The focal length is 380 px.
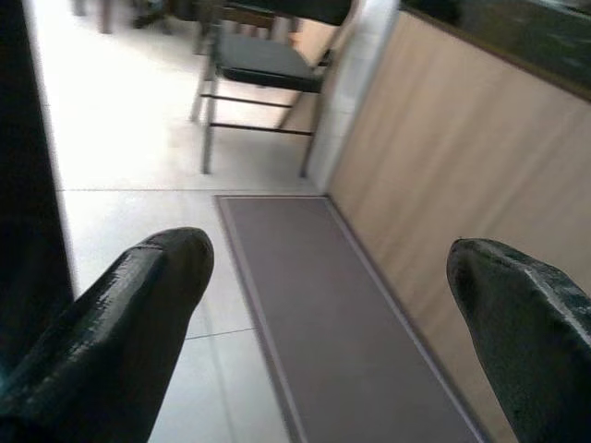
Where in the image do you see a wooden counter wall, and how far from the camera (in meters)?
(461, 157), 0.988 meters

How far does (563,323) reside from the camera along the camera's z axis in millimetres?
64

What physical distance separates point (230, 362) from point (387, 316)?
510mm

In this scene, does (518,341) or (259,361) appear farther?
(259,361)

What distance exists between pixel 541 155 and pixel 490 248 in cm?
90.8

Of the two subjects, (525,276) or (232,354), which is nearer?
(525,276)

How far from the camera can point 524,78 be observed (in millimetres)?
852

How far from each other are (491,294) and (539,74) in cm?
96.0

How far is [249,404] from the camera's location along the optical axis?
0.849 meters

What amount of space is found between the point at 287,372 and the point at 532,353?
3.075 feet

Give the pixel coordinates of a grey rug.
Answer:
[343, 323]

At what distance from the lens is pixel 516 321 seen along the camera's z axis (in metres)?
0.076

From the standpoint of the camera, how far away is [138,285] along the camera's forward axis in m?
0.068

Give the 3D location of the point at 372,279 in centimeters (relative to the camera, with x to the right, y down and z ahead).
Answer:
(26.0, 21.0, 126.7)

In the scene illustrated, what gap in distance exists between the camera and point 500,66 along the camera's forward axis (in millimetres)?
890

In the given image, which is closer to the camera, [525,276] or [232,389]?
[525,276]

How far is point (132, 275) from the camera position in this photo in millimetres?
69

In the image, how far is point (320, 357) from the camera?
0.985 meters

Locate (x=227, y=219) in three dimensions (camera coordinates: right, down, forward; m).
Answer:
(-0.238, 0.007, 1.307)

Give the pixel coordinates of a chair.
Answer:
(263,65)
